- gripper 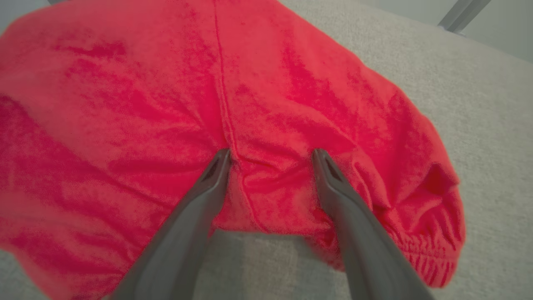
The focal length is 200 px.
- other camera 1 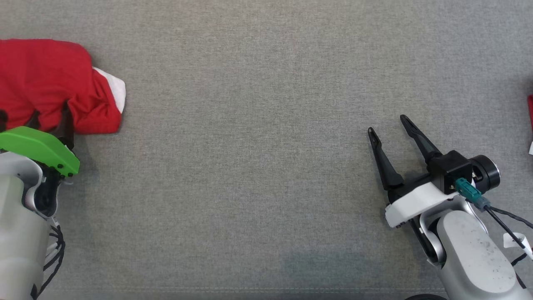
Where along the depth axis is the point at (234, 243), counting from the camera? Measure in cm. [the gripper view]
Close to 9.6cm.

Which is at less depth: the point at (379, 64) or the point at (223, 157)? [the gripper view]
The point at (223, 157) is closer to the camera.

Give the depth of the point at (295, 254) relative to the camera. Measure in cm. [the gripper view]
About 9.6cm from the camera.

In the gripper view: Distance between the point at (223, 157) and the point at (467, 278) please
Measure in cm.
That's roughly 13.9cm.

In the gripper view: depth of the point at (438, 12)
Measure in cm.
It's roughly 45.5cm from the lens.

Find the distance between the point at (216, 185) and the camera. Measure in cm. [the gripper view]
The depth is 8.0cm.

